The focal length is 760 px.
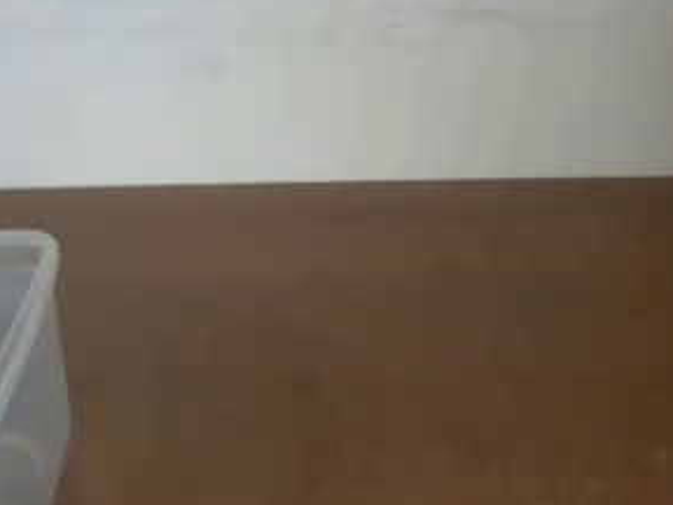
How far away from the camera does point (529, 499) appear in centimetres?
32.7

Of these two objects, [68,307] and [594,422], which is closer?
[594,422]

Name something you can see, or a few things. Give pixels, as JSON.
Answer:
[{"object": "container", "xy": [26, 379]}]

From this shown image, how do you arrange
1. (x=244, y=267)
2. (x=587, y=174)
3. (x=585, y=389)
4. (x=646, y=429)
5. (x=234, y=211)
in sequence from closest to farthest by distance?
(x=646, y=429)
(x=585, y=389)
(x=244, y=267)
(x=234, y=211)
(x=587, y=174)

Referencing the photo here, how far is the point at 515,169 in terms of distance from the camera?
639 mm

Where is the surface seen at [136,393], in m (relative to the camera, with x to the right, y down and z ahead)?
(-0.104, 0.074, 0.391)

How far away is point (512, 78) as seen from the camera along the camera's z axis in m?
0.603

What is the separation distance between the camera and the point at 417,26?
583 millimetres

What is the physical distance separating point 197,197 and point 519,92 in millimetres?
271

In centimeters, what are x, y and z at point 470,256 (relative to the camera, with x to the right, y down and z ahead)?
(9.2, 0.3, 52.1)

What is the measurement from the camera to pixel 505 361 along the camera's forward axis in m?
0.415

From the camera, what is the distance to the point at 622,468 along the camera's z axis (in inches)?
13.50

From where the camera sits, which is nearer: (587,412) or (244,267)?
(587,412)

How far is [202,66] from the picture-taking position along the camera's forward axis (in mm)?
593

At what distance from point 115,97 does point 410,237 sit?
0.261 meters

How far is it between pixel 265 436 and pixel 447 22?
0.362 meters

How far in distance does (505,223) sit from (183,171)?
0.873ft

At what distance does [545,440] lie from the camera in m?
0.360
